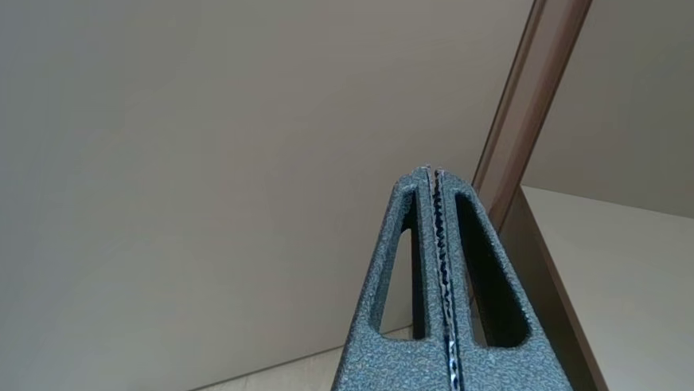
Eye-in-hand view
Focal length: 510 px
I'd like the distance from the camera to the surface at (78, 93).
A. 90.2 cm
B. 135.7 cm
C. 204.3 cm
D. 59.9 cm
D.
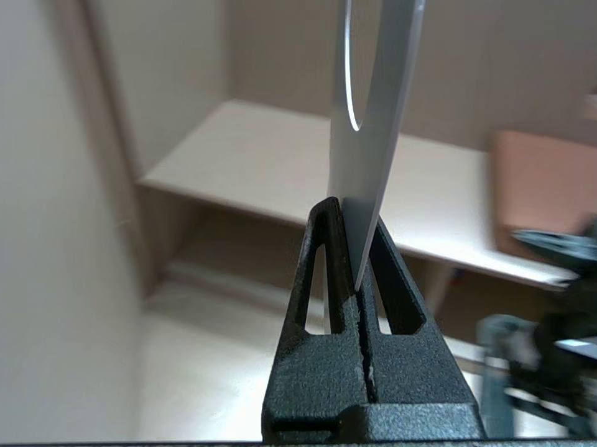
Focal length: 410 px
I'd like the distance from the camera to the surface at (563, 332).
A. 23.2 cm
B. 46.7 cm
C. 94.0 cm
B.
